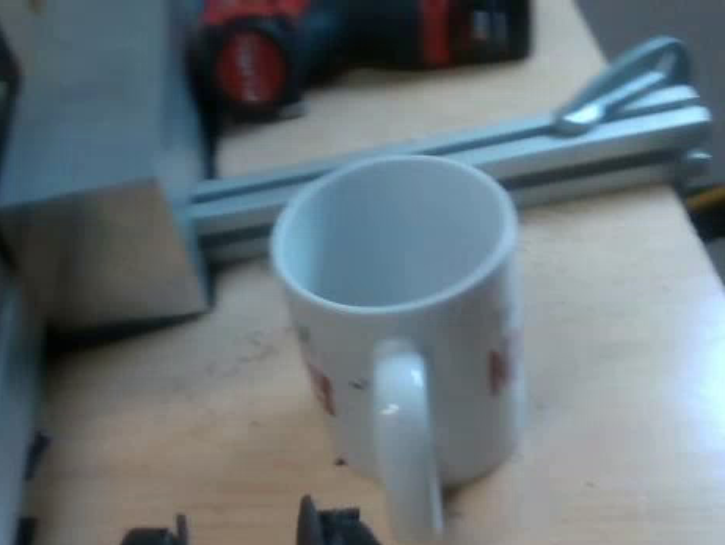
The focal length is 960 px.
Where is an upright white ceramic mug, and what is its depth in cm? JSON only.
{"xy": [394, 314], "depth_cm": 30.0}
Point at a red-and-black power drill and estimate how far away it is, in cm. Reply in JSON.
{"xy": [350, 40], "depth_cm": 55.2}
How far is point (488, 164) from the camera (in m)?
0.439
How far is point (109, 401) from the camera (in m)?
0.440
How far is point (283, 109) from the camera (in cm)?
55.1
